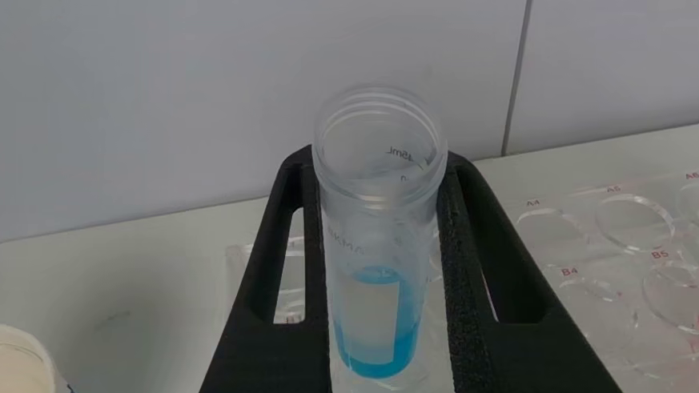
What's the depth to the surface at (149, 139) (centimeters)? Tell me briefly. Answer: Looking through the camera, the surface at (149, 139) is about 31 centimeters away.
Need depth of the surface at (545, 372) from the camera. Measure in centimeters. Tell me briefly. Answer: In camera coordinates, the surface at (545, 372) has a depth of 7 centimeters.
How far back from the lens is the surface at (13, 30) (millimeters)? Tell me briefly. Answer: From the viewpoint of this photo, the surface at (13, 30) is 244 millimeters away.
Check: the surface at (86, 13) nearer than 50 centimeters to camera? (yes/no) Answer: Yes
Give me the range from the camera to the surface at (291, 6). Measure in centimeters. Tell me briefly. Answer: The distance from the camera to the surface at (291, 6) is 26 centimeters.
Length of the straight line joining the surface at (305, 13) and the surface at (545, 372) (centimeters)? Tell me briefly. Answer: The surface at (545, 372) lies at a distance from the surface at (305, 13) of about 23 centimeters.
